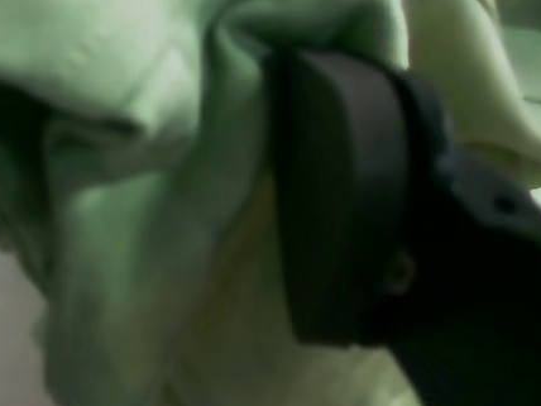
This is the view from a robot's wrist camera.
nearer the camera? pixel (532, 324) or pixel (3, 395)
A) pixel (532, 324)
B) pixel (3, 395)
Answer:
A
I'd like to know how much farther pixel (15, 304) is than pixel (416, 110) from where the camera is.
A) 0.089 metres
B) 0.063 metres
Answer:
A
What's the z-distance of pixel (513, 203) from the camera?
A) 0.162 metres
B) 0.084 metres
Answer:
B
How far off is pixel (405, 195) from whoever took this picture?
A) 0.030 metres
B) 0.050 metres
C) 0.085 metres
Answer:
C
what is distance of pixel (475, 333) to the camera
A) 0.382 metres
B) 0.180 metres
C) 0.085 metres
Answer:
C
